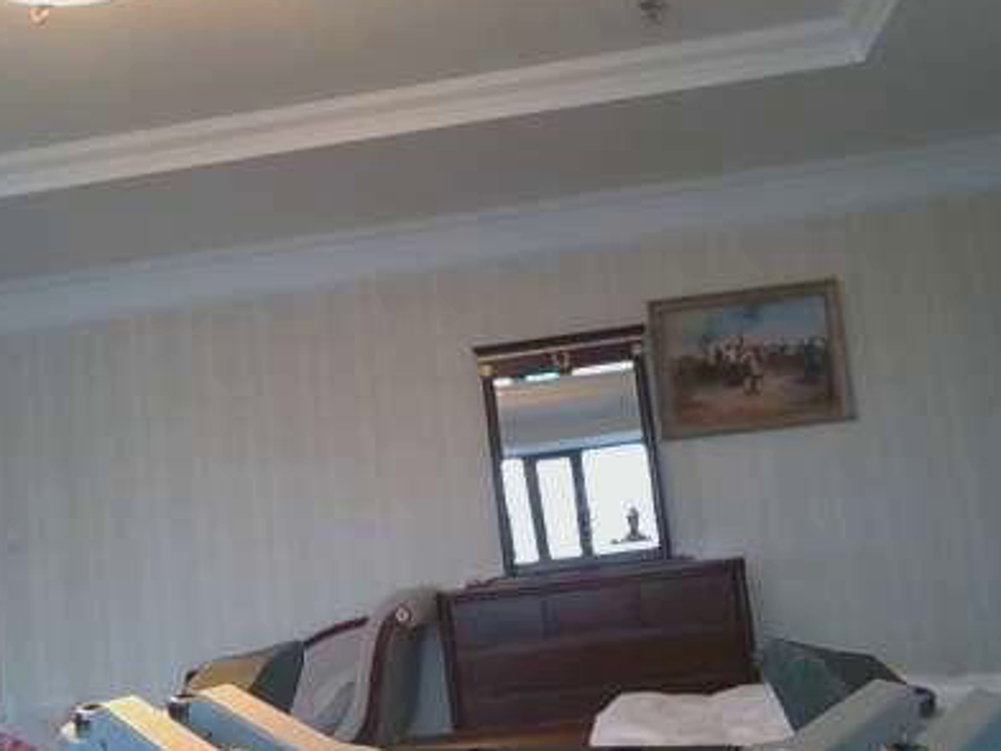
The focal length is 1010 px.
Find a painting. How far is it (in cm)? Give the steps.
Position in the image: (752, 356)
Opposite edges: (653, 372), (844, 349)
Size in pixels = √((844 - 653)² + (372 - 349)²) = 192 px
Real size ≈ 81.4 cm
Depth = focal length · real size / size in pixels = 1010 · 81.4 / 192 = 428.2 cm
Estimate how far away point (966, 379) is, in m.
4.22
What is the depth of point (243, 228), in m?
4.20
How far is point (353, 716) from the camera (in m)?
3.62
